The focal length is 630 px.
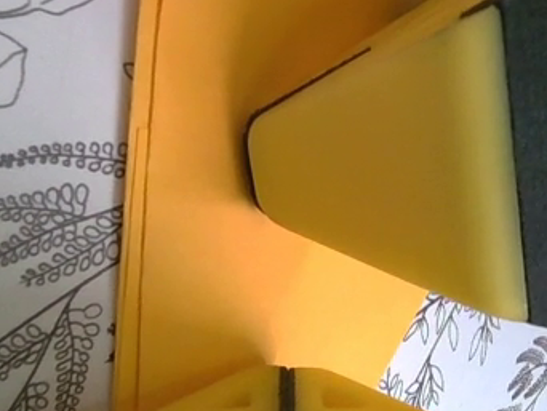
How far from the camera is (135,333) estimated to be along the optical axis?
8.3cm

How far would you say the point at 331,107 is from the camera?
0.251ft

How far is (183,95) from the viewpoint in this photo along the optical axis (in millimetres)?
85

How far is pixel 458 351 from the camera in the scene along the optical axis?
13.7 centimetres

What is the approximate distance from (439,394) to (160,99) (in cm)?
8.9

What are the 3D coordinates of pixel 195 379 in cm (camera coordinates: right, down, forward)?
(-1.1, 2.5, 8.9)

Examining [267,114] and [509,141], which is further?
[267,114]

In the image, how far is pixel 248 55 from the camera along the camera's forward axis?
9.1 centimetres

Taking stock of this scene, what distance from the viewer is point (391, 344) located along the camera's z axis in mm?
119

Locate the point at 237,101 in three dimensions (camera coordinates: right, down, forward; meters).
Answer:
(-0.005, -0.015, 0.091)

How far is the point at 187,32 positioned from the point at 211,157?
0.018 m

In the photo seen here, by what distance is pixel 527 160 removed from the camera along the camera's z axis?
0.066m

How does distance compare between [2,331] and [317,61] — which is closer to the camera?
[2,331]

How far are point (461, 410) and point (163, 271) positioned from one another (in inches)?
3.38

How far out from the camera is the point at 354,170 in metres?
0.077

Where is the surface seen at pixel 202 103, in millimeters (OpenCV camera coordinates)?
(-10, -14, 87)

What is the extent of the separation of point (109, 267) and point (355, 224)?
0.104 feet

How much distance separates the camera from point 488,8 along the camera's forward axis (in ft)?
0.204

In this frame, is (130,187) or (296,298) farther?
(296,298)
